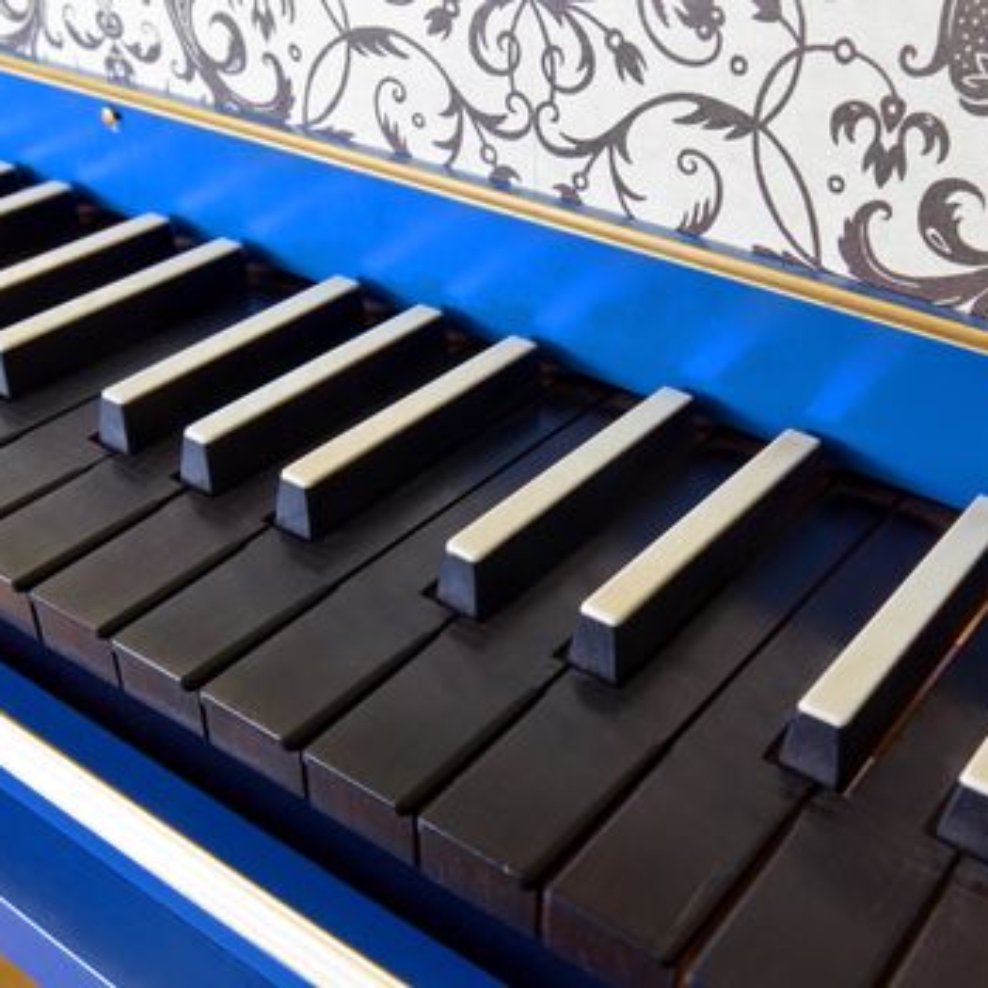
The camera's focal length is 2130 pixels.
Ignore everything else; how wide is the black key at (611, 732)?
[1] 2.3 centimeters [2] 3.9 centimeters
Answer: [1]
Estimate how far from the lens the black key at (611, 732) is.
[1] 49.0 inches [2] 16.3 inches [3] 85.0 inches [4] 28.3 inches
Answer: [2]
